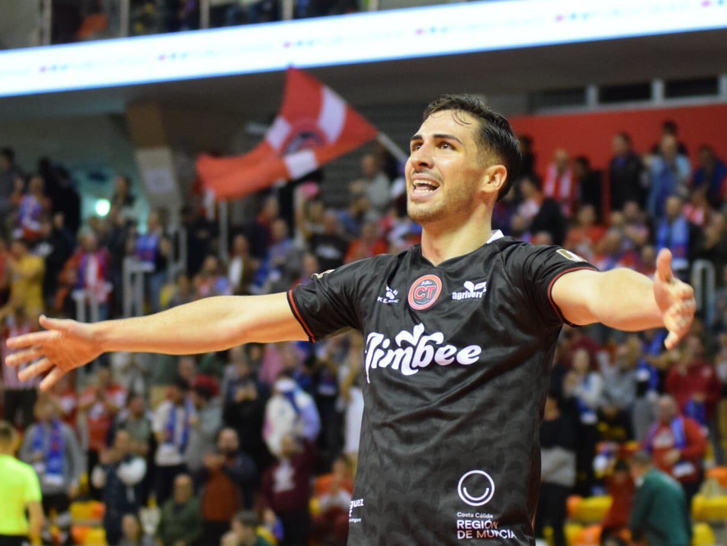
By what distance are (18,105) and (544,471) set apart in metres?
12.1

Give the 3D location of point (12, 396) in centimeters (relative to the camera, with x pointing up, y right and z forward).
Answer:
(-161, -459, 2073)

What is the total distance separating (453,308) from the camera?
159 inches

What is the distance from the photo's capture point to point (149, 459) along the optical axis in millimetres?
18290

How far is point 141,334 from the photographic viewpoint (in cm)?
425

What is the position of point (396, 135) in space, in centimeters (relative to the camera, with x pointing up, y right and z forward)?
(226, 54, 2582)

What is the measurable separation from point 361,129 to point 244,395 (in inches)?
137

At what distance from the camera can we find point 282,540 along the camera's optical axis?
54.4 ft

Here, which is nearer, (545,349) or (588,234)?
(545,349)

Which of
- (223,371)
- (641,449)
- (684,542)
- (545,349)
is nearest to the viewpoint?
(545,349)

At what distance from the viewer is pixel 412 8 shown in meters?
19.9

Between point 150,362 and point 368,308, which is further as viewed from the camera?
point 150,362

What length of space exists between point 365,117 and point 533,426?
22.4 meters

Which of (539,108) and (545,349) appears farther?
(539,108)

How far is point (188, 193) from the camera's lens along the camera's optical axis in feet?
80.1

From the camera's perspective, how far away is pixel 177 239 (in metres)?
22.5

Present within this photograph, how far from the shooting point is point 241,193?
19.2 m

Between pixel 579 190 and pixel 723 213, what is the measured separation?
6.82 ft

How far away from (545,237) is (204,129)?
8449mm

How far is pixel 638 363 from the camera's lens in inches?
656

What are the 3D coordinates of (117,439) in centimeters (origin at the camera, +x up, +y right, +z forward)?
(-193, -286, 1836)

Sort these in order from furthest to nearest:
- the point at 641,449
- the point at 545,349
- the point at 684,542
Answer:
the point at 641,449
the point at 684,542
the point at 545,349

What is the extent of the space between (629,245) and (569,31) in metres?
2.90
